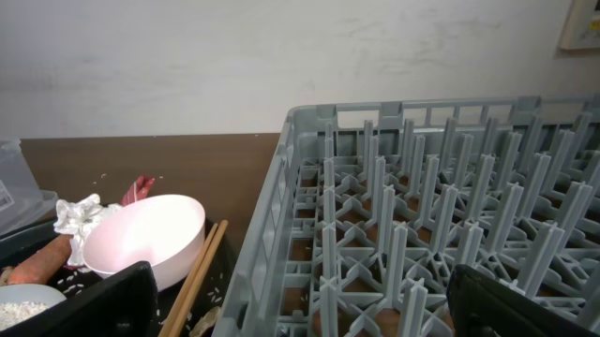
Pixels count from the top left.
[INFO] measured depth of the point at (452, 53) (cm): 54
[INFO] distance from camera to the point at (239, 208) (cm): 42
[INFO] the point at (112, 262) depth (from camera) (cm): 32
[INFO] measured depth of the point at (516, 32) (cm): 51
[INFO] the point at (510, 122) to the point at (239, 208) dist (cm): 41
